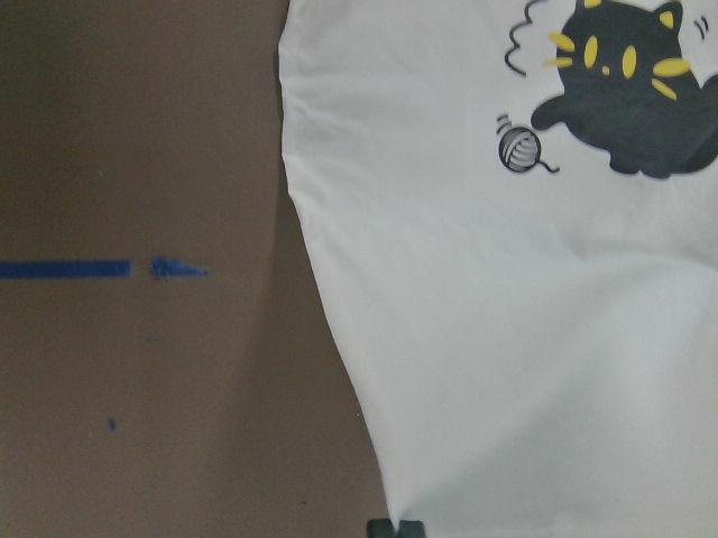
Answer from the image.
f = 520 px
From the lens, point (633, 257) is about 374 millimeters away.
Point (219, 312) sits 336 millimeters from the camera.
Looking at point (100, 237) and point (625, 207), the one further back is point (625, 207).
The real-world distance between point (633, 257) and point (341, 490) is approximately 265 millimeters.
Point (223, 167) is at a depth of 327 millimeters.
